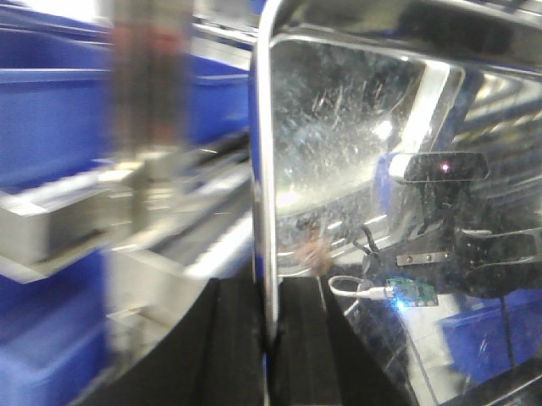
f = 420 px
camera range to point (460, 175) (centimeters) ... 22
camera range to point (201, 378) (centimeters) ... 7
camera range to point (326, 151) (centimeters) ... 19
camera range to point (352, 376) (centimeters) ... 7
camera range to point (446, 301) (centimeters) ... 21
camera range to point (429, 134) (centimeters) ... 21
